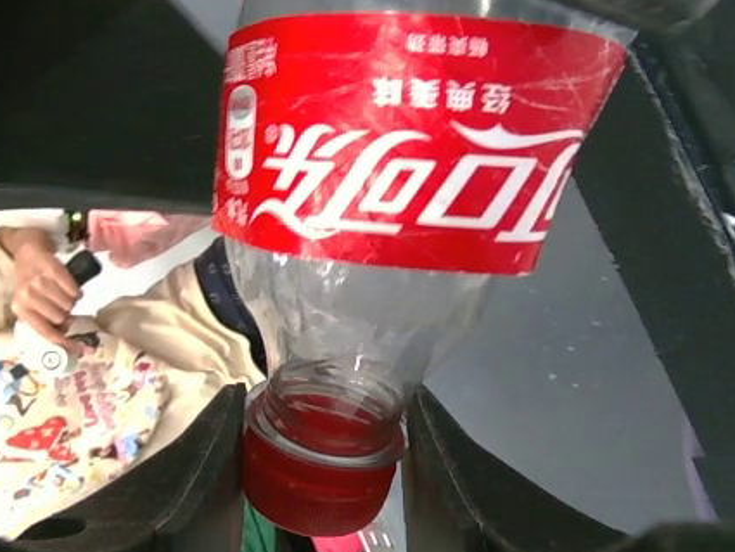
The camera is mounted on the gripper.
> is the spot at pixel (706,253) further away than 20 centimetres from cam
Yes
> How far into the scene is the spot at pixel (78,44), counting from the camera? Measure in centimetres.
~13.6 centimetres
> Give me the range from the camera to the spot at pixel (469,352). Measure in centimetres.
~44.1 centimetres
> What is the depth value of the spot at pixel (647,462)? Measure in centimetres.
~34.6 centimetres
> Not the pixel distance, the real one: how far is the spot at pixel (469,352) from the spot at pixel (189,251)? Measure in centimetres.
~65.8 centimetres
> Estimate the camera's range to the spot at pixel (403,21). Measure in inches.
~3.2 inches
